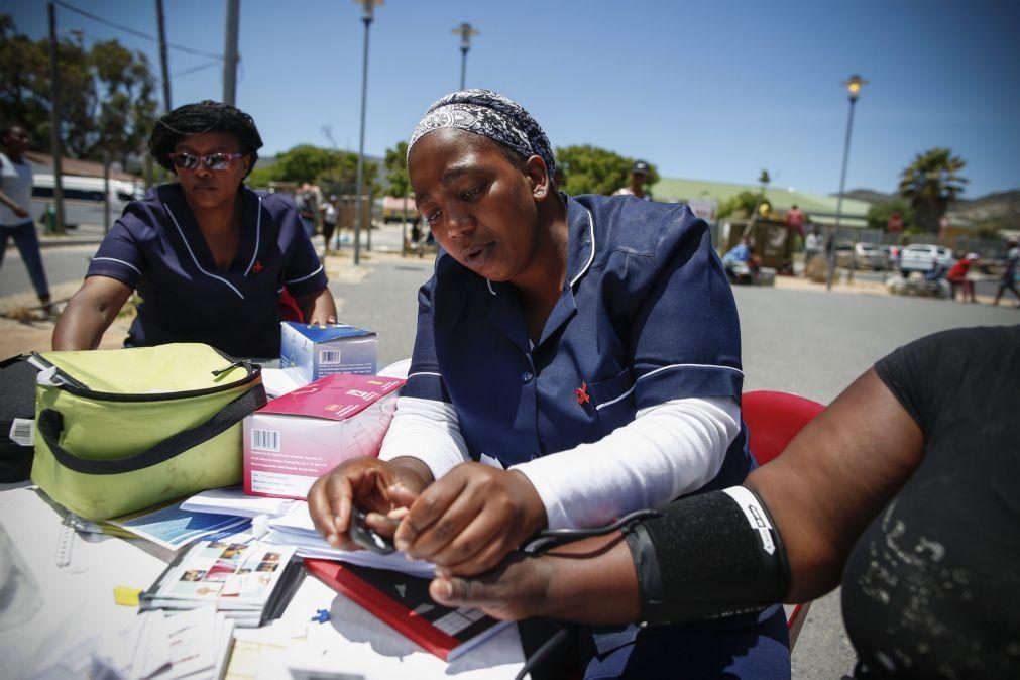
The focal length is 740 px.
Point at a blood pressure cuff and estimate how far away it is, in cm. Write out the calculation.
Location: (709, 558)
Edges: (638, 572), (780, 546)
Size in the image = sqrt((780 - 638)^2 + (572 - 546)^2) = 144 px
Real size: about 14.1 cm
Depth = focal length * real size / size in the image = 740 * 14.1 / 144 = 72.5 cm
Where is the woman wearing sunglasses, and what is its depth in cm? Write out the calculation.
Location: (202, 248)
Edges: (139, 346), (261, 139)
Size in the image = sqrt((261 - 139)^2 + (346 - 139)^2) = 240 px
Real size: about 49.1 cm
Depth = focal length * real size / size in the image = 740 * 49.1 / 240 = 151.4 cm
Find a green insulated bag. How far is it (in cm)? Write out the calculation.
Location: (140, 425)
Edges: (35, 448), (264, 397)
Size in the image = sqrt((264 - 35)^2 + (448 - 397)^2) = 235 px
Real size: about 28.3 cm
Depth = focal length * real size / size in the image = 740 * 28.3 / 235 = 89.1 cm
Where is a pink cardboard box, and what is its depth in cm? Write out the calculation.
Location: (315, 432)
Edges: (244, 475), (403, 381)
Size in the image = sqrt((403 - 244)^2 + (475 - 381)^2) = 185 px
Real size: about 23.5 cm
Depth = focal length * real size / size in the image = 740 * 23.5 / 185 = 94.0 cm
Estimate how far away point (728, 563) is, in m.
0.716
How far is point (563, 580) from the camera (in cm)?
69.8
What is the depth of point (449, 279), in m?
1.087
